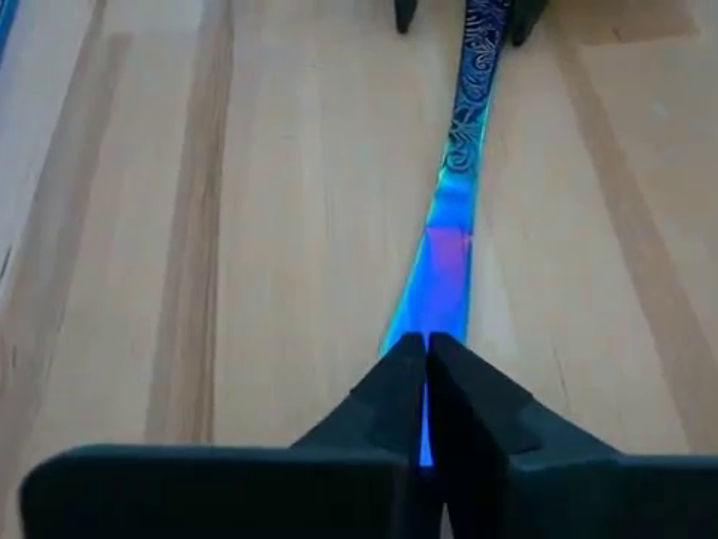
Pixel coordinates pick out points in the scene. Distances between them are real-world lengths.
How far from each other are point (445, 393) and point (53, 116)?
0.165m

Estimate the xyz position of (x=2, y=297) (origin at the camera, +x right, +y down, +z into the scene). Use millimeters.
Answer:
(-101, 8, 141)

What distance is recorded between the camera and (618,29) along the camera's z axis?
170mm

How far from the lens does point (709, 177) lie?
0.455 ft

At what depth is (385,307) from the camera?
0.130m

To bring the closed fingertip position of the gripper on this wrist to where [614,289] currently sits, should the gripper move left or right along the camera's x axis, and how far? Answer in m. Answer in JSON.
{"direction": "right", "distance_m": 0.053}

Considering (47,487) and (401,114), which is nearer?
(47,487)

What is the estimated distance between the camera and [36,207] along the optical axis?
0.154 m

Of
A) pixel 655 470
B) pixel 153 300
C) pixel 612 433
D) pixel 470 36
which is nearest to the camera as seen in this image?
pixel 655 470

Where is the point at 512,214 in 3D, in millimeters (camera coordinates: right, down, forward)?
(45, -16, 141)

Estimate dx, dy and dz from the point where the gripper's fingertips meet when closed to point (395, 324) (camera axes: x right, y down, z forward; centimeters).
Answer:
(-0.6, -0.6, 1.6)

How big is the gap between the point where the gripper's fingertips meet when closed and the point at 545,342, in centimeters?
3.5

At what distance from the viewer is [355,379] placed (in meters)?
0.122

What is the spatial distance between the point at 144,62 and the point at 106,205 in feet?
0.201

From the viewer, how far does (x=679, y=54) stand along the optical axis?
0.161 metres

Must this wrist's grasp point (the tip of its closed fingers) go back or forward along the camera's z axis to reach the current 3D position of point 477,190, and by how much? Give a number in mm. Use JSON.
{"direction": "forward", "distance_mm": 34}

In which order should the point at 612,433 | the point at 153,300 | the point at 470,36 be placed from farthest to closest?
the point at 470,36, the point at 153,300, the point at 612,433

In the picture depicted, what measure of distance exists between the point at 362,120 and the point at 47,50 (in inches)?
4.85

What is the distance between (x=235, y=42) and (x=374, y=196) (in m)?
0.086

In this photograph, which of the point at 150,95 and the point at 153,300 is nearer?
the point at 153,300

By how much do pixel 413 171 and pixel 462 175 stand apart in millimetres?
16

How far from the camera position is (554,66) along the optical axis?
16.5 centimetres

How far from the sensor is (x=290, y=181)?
0.151 m

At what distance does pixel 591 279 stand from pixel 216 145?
0.122 metres

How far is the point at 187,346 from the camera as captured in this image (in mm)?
130

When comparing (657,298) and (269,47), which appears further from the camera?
(269,47)

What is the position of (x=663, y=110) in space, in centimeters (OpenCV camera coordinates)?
(9.9, -5.2, 15.2)
